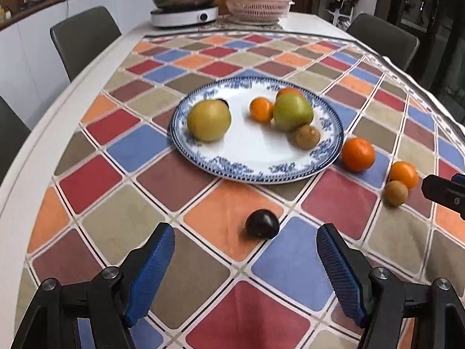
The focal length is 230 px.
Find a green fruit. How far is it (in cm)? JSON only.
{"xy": [209, 119], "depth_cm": 23.8}
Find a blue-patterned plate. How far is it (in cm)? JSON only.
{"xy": [253, 153], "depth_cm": 25.7}
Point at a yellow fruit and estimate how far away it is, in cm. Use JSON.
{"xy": [395, 191], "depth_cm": 20.6}
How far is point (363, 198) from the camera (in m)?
0.222
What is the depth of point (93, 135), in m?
0.274
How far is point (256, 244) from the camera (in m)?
0.187
